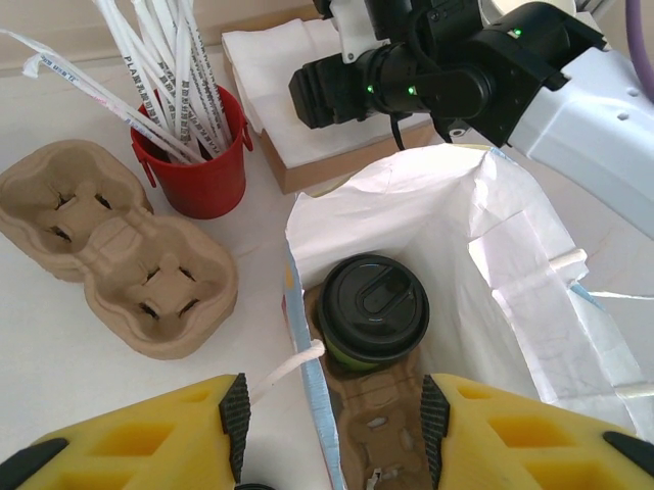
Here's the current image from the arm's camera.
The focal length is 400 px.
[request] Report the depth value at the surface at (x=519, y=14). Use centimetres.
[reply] around 25.1 centimeters
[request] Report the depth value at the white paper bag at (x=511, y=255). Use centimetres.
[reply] around 22.3 centimeters
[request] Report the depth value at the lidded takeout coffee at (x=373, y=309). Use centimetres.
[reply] around 31.2 centimeters
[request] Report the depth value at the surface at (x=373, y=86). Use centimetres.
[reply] around 34.2 centimeters
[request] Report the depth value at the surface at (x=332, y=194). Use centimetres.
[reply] around 21.4 centimeters
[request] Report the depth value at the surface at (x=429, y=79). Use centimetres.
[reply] around 27.4 centimeters
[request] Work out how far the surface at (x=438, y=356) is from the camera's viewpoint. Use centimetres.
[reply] around 35.9 centimeters
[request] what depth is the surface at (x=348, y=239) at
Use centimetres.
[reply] around 29.4 centimeters
